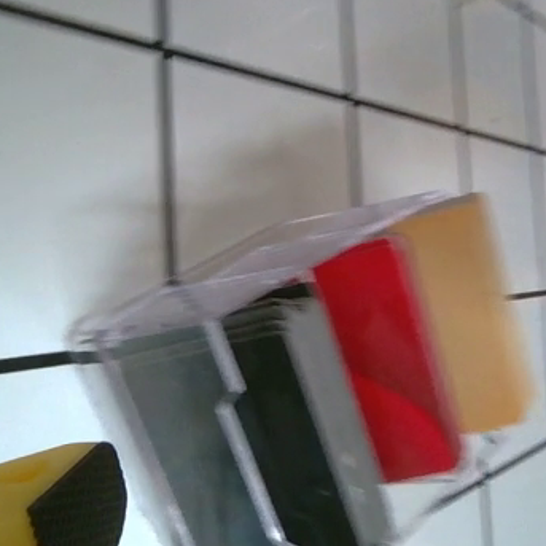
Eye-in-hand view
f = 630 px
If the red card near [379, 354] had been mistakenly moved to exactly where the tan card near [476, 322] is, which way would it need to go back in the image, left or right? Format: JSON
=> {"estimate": "left"}
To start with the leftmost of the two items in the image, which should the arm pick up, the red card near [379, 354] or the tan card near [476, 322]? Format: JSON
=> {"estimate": "the red card"}
